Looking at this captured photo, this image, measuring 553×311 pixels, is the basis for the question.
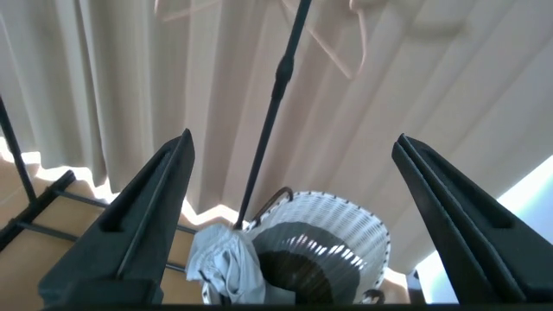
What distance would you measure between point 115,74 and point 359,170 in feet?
2.809

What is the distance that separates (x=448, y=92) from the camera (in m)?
0.788

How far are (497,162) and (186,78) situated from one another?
97.6cm

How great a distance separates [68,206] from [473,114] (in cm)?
140.8

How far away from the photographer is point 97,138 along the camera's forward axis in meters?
1.021

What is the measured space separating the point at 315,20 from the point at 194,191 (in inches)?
30.94

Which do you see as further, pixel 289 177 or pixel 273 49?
pixel 289 177

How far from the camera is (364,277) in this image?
826 millimetres

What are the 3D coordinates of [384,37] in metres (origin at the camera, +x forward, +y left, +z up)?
(0.708, -0.282, 0.306)

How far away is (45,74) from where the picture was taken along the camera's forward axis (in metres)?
0.850

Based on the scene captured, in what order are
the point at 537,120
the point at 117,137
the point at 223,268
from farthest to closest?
1. the point at 117,137
2. the point at 537,120
3. the point at 223,268

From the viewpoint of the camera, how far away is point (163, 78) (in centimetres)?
84.2

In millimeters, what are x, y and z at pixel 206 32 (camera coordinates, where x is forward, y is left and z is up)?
(736, 178, 331)

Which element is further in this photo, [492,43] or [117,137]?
[117,137]

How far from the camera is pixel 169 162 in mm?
151

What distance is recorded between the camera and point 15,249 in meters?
0.895

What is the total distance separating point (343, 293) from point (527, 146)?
712 millimetres

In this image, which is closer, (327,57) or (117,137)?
(327,57)

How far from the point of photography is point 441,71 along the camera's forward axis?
2.464ft

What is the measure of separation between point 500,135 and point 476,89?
170 mm

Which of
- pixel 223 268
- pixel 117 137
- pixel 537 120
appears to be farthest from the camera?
pixel 117 137

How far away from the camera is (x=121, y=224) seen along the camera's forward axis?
11.4 cm

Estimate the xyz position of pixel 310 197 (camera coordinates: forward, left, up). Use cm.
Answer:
(86.9, -11.3, -12.1)
